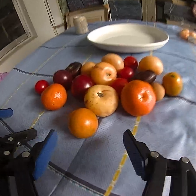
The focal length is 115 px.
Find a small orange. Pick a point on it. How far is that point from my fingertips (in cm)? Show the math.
Where the fingertips would meet: at (90, 134), depth ≈ 12.9 cm
Small orange: at (83, 122), depth ≈ 13.5 cm
Ahead = object depth - fingertip depth = 13.5 - 12.9 = 0.6 cm
Right of the fingertips ≈ -0.9 cm
Down from the fingertips ≈ -1.3 cm
Total distance = √(ahead² + right² + down²) = √(0.6² + (-0.9)² + (-1.3)²) = 1.7 cm
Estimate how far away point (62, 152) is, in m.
0.149
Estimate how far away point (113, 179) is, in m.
0.111
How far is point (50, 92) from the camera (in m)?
0.174
